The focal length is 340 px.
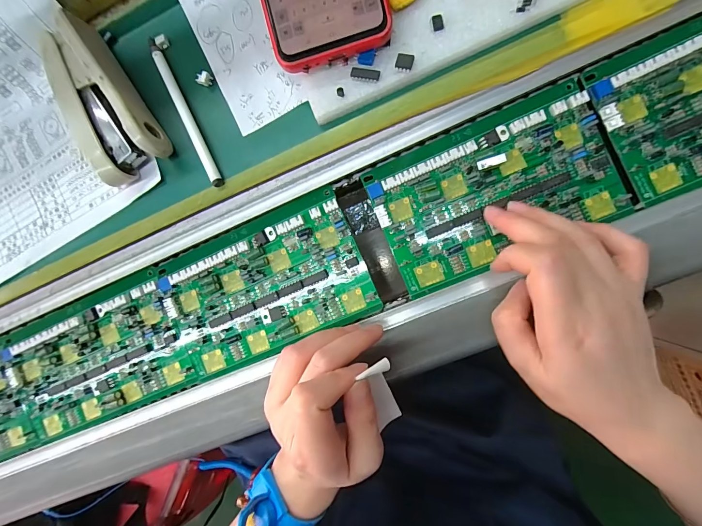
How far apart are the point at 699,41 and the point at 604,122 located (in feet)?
0.224

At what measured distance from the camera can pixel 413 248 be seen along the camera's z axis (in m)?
0.243

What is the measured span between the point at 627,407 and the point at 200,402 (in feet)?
0.887

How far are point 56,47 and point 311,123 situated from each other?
0.610 ft

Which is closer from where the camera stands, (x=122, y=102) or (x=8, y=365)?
(x=122, y=102)

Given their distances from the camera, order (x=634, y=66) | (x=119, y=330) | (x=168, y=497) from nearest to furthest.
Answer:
(x=634, y=66), (x=119, y=330), (x=168, y=497)

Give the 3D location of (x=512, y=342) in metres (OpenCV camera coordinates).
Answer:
(0.094, 0.046, 0.199)

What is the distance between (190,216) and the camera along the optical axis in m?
0.254

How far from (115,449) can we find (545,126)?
398 mm

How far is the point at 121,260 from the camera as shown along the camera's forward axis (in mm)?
266

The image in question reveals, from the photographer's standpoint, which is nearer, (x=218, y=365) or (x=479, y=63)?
(x=479, y=63)

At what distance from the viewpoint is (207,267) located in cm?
26.2

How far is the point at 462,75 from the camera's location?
22.5cm

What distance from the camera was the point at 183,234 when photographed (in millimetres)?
261

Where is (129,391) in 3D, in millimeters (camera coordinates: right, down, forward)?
(-178, 103, 276)

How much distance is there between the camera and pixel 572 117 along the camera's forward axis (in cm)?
22.8

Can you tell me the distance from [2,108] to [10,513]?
33.5 centimetres

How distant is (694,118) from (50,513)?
2.405ft

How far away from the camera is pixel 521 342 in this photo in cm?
19.6

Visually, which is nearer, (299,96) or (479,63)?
(479,63)

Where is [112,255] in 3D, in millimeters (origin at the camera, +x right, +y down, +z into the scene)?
(-185, -5, 266)

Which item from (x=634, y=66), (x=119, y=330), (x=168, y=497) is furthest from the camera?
(x=168, y=497)

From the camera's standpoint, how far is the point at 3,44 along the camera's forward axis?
0.255 meters
